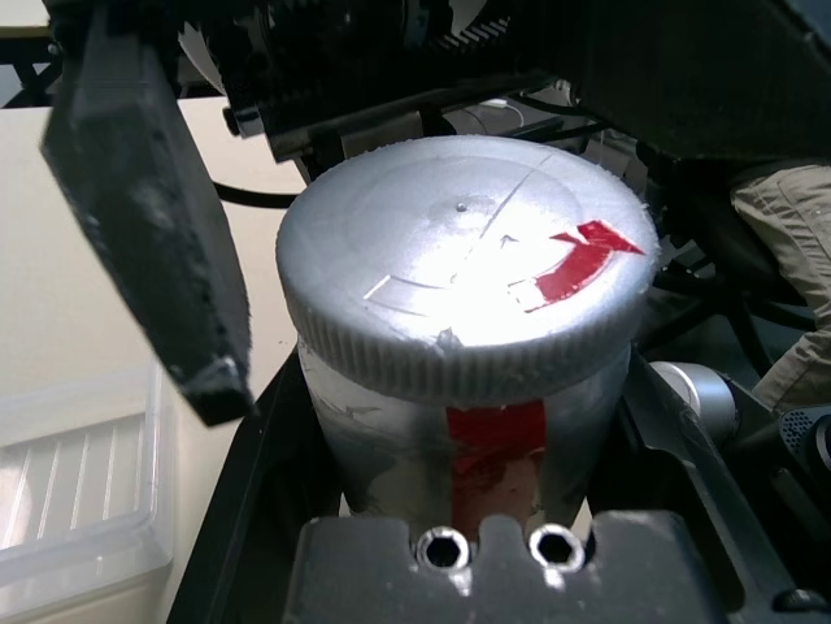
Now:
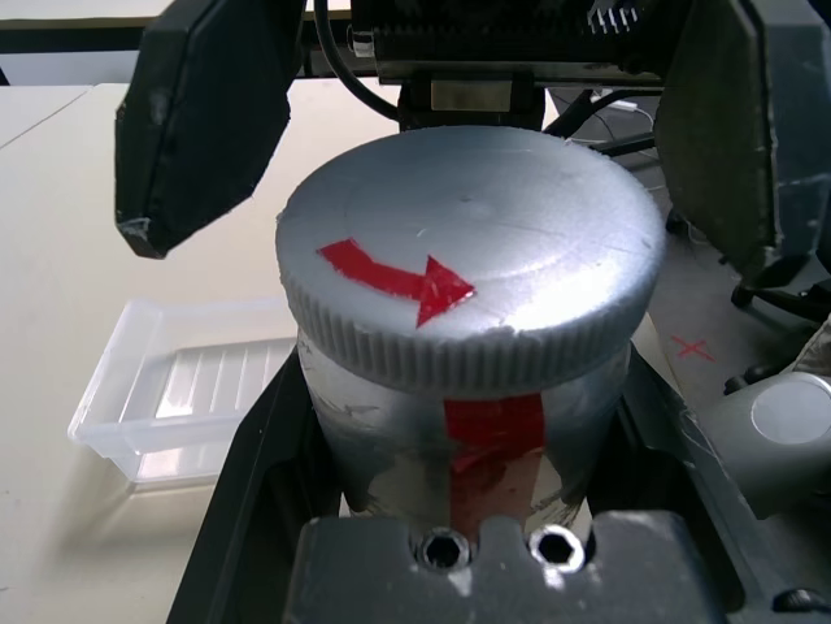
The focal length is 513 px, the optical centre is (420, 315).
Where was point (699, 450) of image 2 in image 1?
on the gripper
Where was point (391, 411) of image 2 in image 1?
on the gripper
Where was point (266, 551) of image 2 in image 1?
on the gripper
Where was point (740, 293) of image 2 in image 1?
hidden
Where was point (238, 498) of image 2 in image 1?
on the gripper
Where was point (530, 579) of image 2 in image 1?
on the gripper
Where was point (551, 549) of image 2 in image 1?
on the gripper
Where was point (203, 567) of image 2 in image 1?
on the gripper
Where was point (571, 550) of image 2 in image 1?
on the gripper
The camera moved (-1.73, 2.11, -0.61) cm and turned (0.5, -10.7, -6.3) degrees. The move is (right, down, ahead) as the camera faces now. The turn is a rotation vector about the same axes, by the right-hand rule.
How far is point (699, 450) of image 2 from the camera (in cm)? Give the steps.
Same point in image 1: it moves with the camera, so can't triangulate
Estimated depth ≈ 8.3 cm
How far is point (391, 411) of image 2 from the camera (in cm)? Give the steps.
Same point in image 1: it moves with the camera, so can't triangulate
Estimated depth ≈ 7.6 cm
